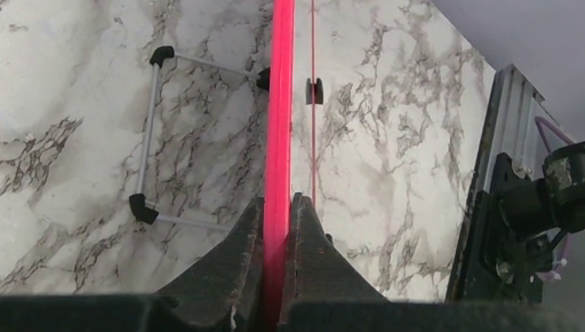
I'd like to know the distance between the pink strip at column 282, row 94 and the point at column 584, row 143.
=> The distance is about 53.4 cm.
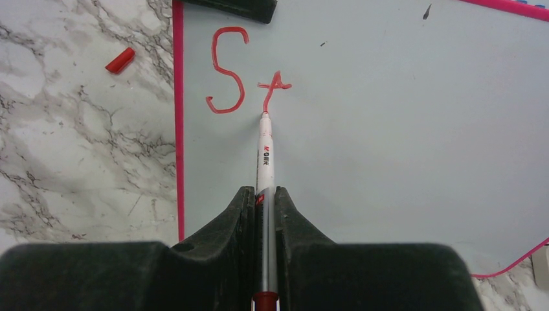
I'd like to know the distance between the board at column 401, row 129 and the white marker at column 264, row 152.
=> The distance is about 11.5 cm.
